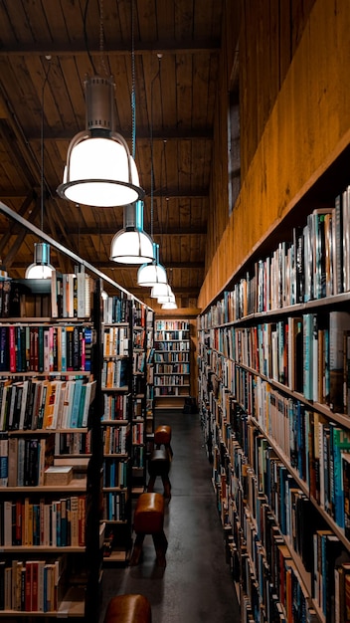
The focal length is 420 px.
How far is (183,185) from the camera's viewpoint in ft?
27.2

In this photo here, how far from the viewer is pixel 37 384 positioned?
258 cm

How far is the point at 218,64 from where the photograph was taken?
215 inches

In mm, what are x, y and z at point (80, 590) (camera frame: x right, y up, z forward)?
(-619, -1819, 2732)

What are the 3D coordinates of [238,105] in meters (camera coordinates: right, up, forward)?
(0.68, 2.23, 4.54)

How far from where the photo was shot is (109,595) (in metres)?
3.36

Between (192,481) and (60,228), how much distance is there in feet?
19.7

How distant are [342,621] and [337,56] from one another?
1.65m

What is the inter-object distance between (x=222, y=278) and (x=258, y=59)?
251 cm

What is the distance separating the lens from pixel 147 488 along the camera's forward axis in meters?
5.41

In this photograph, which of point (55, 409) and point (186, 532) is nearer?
point (55, 409)

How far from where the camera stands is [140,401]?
5770 mm

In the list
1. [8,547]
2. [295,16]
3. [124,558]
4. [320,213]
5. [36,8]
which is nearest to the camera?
[320,213]

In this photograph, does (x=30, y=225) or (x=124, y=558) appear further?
(x=124, y=558)

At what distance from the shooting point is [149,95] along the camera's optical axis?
235 inches

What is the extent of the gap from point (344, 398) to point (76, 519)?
2080 mm

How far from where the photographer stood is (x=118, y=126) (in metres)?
6.48

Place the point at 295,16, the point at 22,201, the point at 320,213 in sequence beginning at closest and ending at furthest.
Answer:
the point at 320,213 → the point at 295,16 → the point at 22,201

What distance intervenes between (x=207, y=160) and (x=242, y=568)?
6.46 m

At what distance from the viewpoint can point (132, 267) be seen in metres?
11.1

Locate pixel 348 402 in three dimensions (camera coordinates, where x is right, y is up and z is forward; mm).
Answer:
(476, -249, 1148)

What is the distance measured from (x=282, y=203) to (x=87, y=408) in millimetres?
1694
